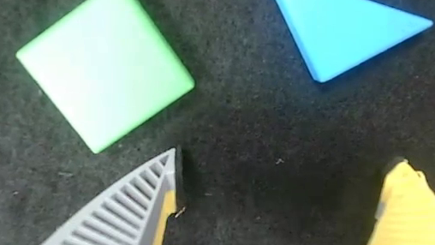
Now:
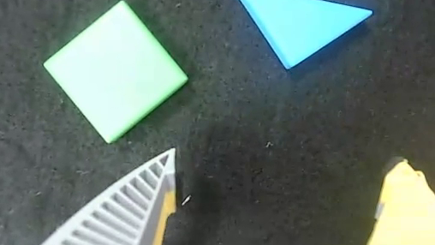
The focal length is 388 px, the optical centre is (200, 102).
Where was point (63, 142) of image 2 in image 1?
[43, 140]
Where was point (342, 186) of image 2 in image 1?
[354, 208]
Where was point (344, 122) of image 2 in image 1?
[369, 143]
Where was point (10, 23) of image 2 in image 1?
out of view
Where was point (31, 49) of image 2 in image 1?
[0, 26]
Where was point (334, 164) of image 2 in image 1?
[349, 186]
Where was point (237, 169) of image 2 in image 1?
[241, 183]
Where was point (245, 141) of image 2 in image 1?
[253, 154]
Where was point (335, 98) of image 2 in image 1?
[364, 115]
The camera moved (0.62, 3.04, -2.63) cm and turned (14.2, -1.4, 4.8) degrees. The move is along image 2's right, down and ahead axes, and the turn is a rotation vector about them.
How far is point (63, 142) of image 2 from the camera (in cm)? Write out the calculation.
Same point in image 1: (43, 140)
Lens distortion: small
Without the rotation = (43, 140) rotated by (-14.2, 1.4, -4.8) degrees = (53, 254)
Parallax in y = 254 − 142 = 112 px
Pixels from centre = 254 − 102 = 152 px
Depth = (focal length × move down − pixels from centre × move ahead) ÷ parallax = (388 × 3.04 − 152 × (-2.63)) ÷ 112 = (1179.52 − (-399.76)) ÷ 112 = 1579.28 ÷ 112 = 14.1 cm
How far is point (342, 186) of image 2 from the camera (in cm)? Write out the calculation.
Same point in image 1: (354, 208)
Lens distortion: small
Without the rotation = (354, 208) rotated by (-14.2, 1.4, -4.8) degrees = (395, 307)
Parallax in y = 307 − 186 = 121 px
Pixels from centre = 307 − 102 = 205 px
Depth = (focal length × move down − pixels from centre × move ahead) ÷ parallax = (388 × 3.04 − 205 × (-2.63)) ÷ 121 = (1179.52 − (-539.15)) ÷ 121 = 1718.67 ÷ 121 = 14.2 cm
